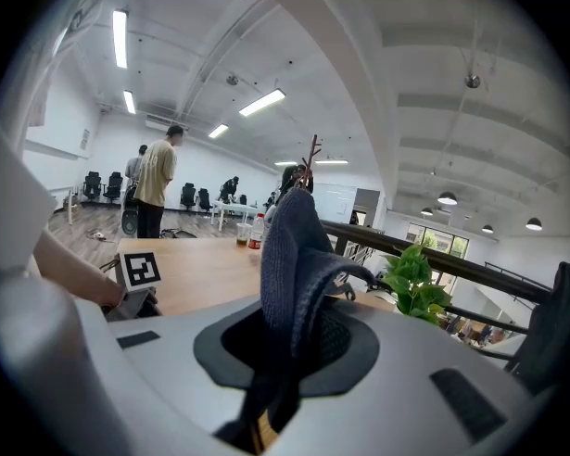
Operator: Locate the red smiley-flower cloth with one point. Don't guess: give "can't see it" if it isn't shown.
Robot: can't see it
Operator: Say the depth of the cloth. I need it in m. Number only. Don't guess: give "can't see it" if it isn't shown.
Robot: 0.086
